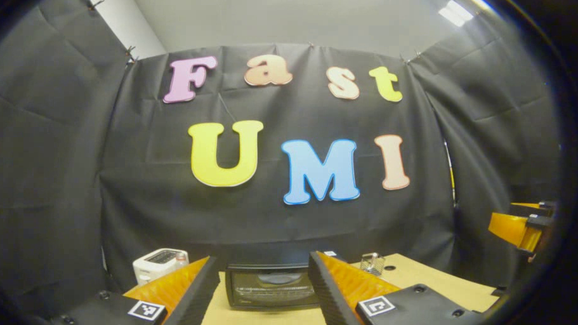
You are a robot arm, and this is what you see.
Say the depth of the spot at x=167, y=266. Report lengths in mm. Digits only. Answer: 469
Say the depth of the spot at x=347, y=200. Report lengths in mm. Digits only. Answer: 910
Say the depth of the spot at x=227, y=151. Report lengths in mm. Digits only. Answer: 889
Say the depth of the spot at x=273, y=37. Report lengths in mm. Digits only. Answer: 2263
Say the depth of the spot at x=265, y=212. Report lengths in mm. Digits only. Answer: 854
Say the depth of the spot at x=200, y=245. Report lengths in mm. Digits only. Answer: 770
